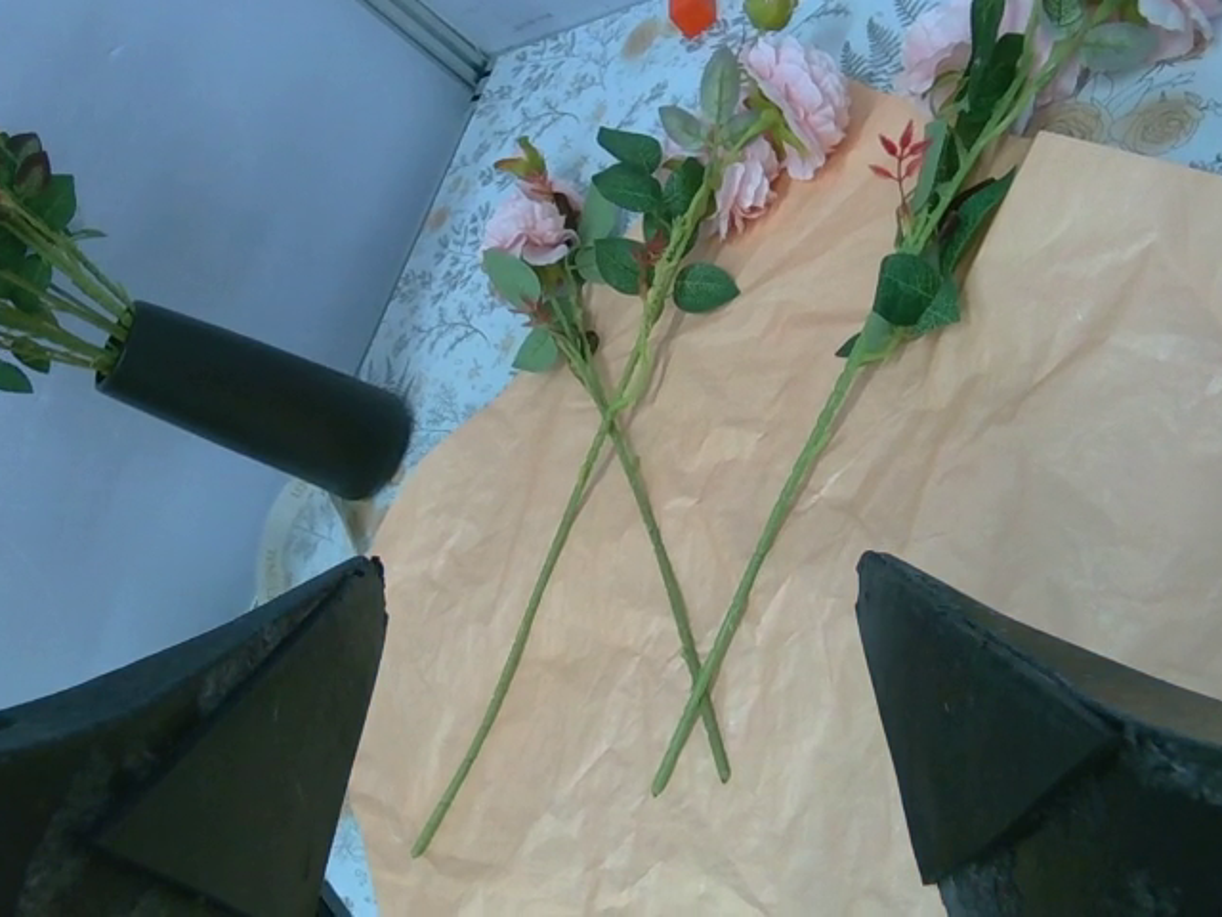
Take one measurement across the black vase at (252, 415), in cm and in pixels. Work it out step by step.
True size ~ 8.3 cm
Edge pixels: (237, 452), (280, 350)
Size in the image = sqrt((280 - 237)**2 + (452 - 350)**2) = 111 px
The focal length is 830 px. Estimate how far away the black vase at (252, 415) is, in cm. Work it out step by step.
Distance = focal length * true size / size in the image = 830 * 8.3 / 111 = 62.1 cm
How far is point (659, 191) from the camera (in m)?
0.474
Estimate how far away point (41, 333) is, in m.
0.542
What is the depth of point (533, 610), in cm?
49.3
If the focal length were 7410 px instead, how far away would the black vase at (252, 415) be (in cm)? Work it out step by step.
Distance = focal length * true size / size in the image = 7410 * 8.3 / 111 = 554.1 cm
